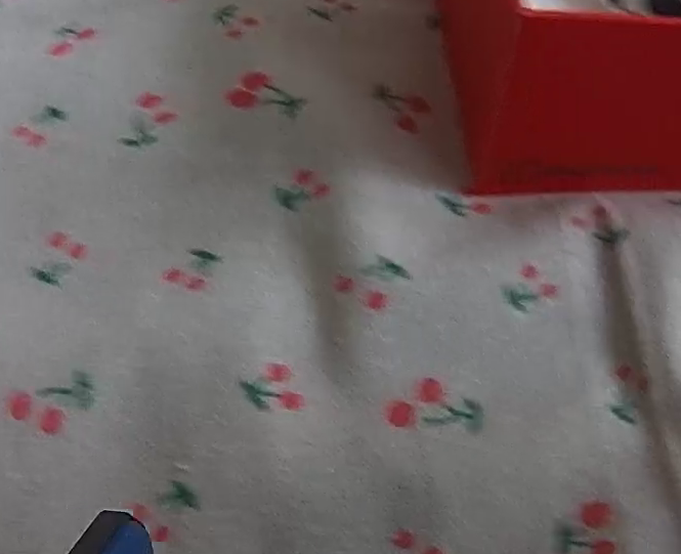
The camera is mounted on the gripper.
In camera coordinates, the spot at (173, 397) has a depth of 15.1 centimeters.
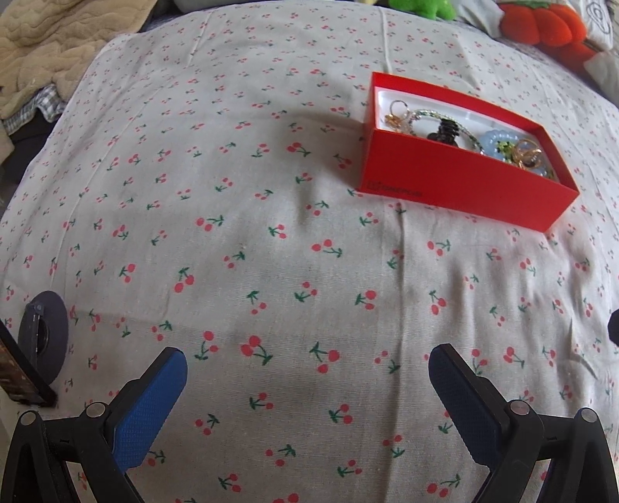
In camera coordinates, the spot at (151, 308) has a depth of 15.6 centimeters.
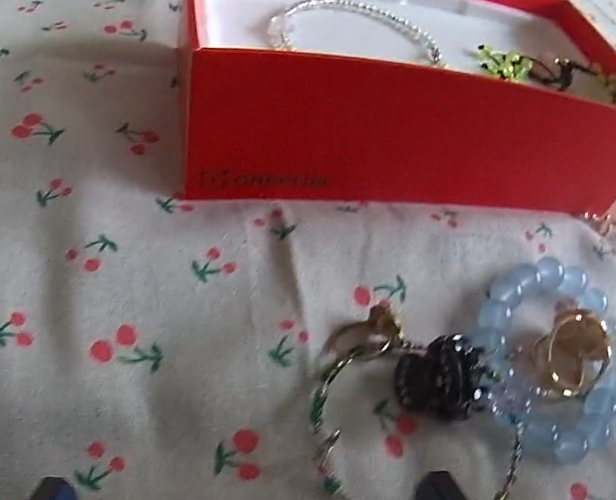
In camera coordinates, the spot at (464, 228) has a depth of 18.6 centimeters.
